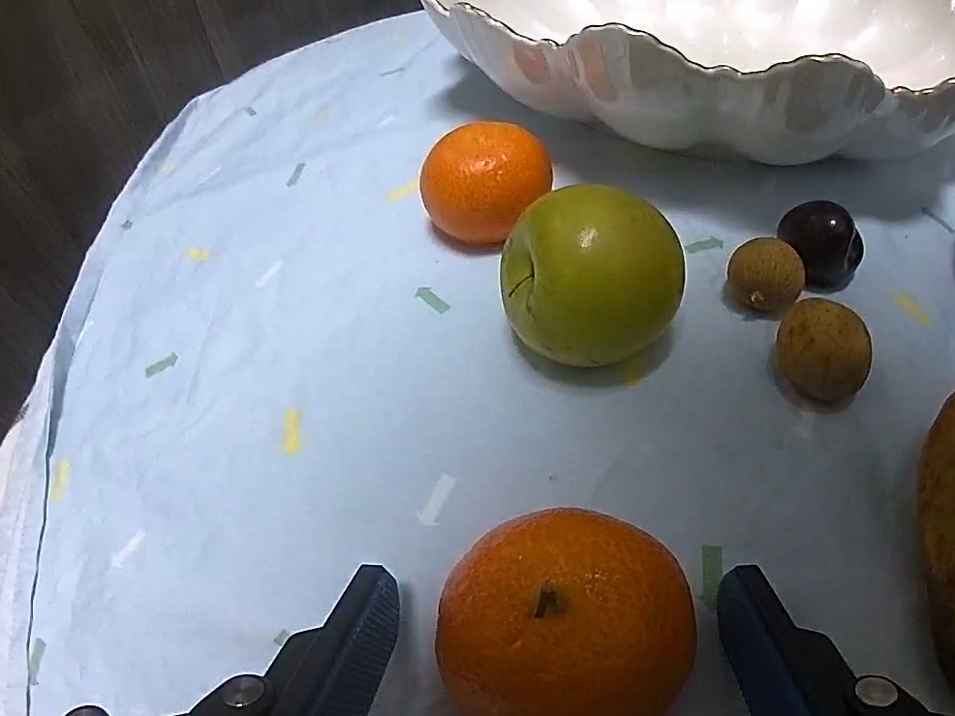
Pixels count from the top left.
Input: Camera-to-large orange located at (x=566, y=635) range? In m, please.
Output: Roughly 0.09 metres.
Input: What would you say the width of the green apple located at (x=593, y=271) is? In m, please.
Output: Roughly 0.05 metres.
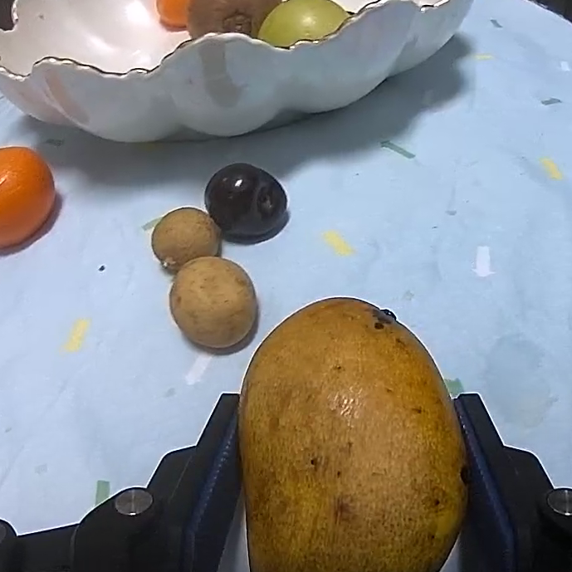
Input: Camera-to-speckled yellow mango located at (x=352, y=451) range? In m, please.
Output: Roughly 0.09 metres.
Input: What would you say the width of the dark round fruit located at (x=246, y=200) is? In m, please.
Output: Roughly 0.03 metres.
